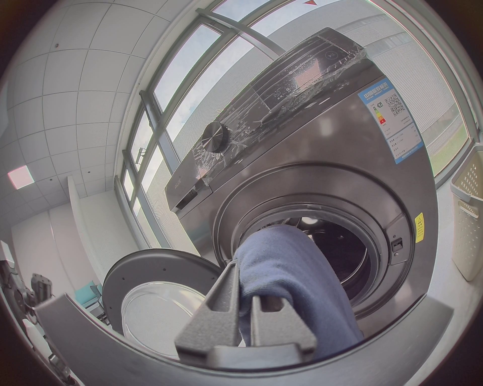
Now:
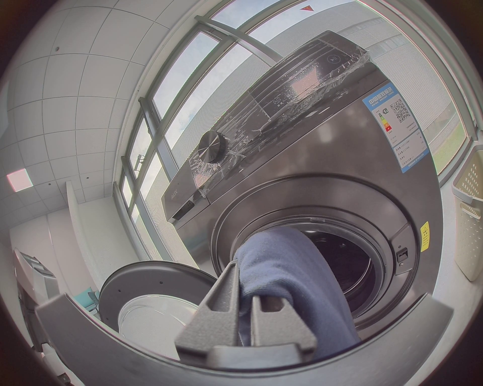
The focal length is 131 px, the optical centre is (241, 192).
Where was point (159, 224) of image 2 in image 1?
[161, 217]
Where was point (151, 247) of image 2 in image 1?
[152, 239]
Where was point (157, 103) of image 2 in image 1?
[158, 96]
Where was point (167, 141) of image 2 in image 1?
[168, 133]
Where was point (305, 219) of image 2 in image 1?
[302, 205]
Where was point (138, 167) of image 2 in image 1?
[140, 160]
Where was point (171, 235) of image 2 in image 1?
[172, 227]
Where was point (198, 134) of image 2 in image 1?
[199, 127]
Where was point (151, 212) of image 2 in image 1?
[152, 205]
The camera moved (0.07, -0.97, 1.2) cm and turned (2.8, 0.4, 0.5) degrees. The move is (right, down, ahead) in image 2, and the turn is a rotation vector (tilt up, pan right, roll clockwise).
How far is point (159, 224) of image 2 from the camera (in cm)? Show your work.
In image 1: (161, 217)
Lens distortion: too large to triangulate
Depth by eye ~ 203.7 cm
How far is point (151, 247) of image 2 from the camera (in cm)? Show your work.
In image 1: (152, 239)
Lens distortion: too large to triangulate
Depth by eye ~ 241.7 cm
